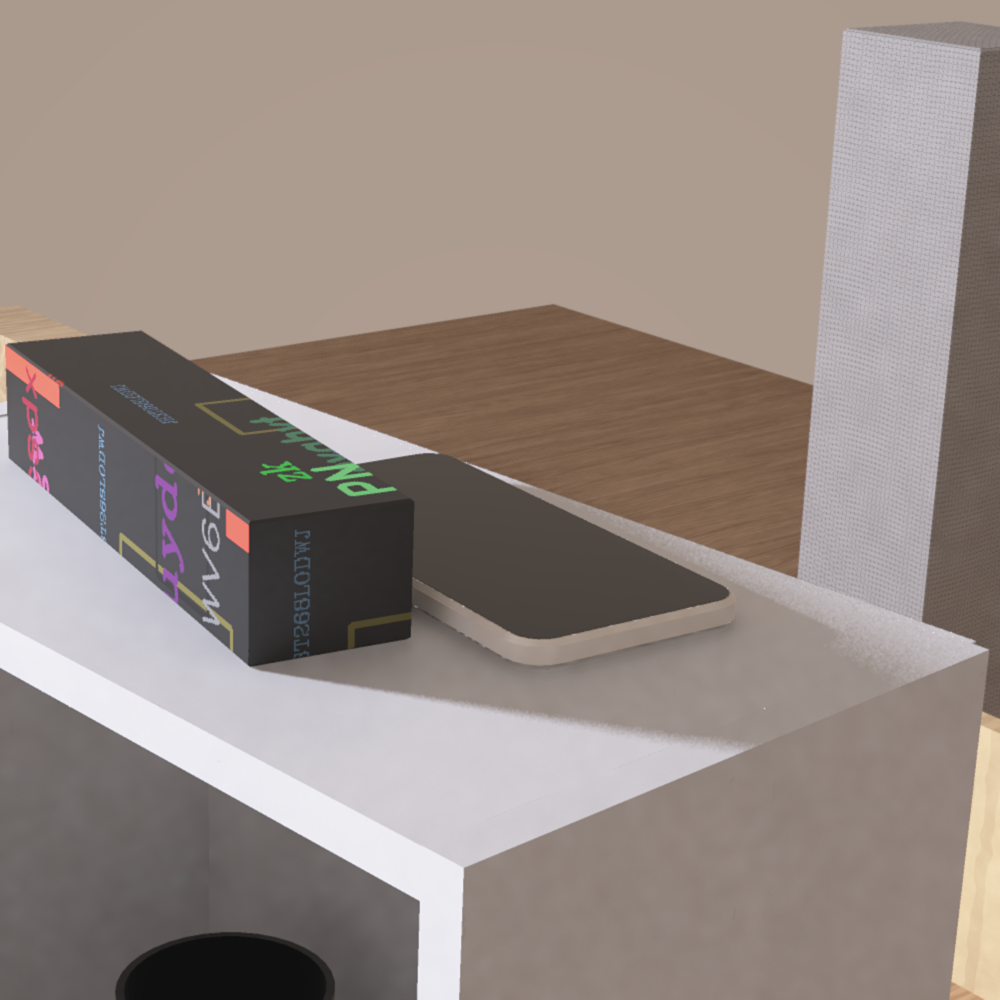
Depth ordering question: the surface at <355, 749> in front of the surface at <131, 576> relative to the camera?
yes
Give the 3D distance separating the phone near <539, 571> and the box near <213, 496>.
10.0cm
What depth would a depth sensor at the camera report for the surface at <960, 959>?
161.5cm
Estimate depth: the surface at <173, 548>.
61.1cm
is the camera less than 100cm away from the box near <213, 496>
yes
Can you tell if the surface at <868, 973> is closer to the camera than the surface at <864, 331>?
yes
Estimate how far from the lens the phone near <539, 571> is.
62.8cm
